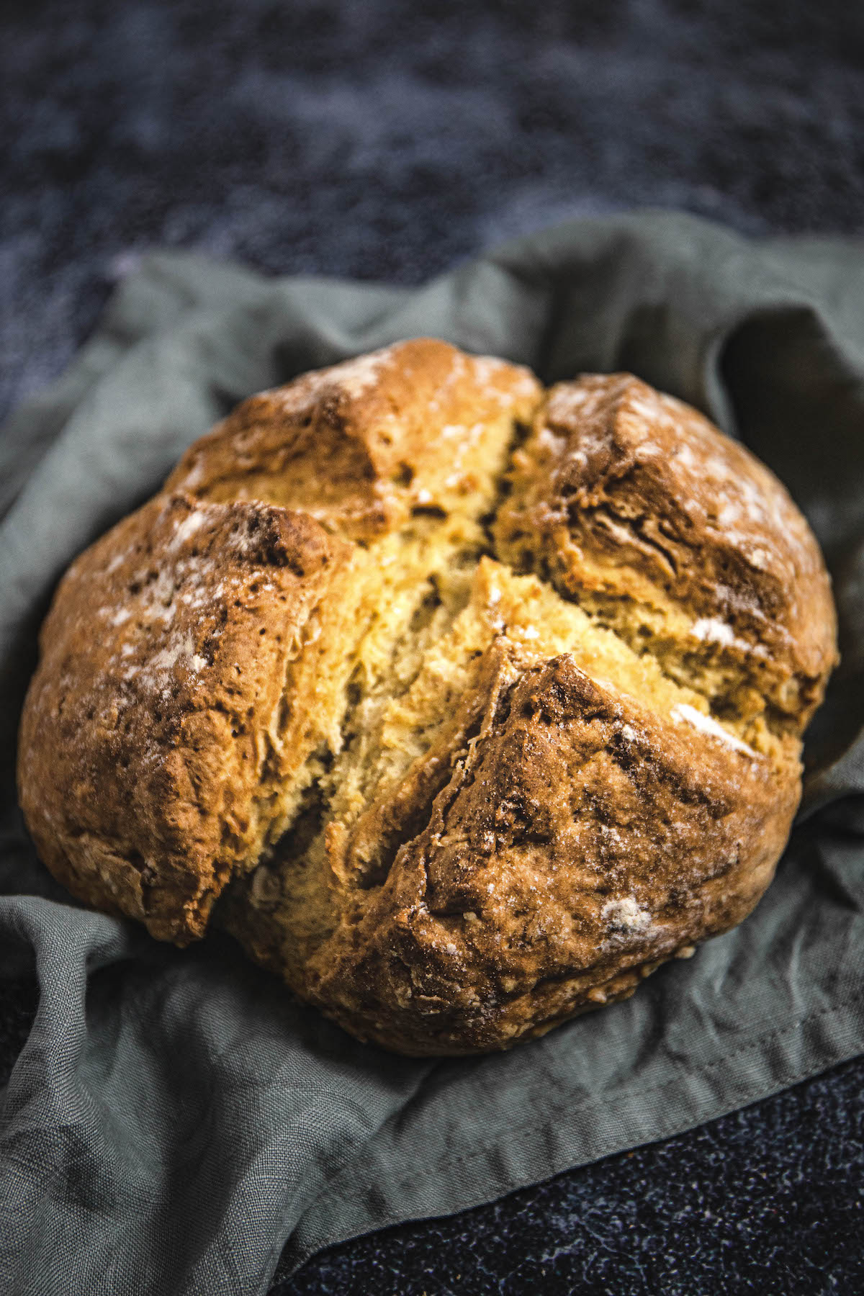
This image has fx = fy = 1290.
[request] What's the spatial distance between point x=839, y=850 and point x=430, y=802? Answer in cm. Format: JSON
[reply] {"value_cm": 12}
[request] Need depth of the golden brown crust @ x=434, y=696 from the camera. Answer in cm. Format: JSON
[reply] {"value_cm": 30}
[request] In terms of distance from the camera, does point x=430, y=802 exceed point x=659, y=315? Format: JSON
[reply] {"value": false}
